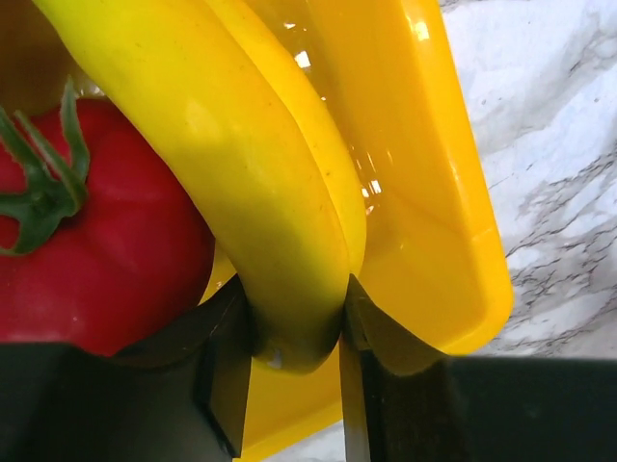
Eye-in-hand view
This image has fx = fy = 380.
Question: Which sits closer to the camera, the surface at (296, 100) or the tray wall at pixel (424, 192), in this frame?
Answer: The surface at (296, 100).

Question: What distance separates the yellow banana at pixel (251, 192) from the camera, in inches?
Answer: 3.5 inches.

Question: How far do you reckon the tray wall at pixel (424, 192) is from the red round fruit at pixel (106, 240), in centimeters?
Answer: 9.9 centimeters.

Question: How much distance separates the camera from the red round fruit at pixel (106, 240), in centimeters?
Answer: 9.3 centimeters.

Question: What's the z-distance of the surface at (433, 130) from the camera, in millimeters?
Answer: 105 millimeters.

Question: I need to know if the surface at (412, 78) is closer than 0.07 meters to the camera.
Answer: No.

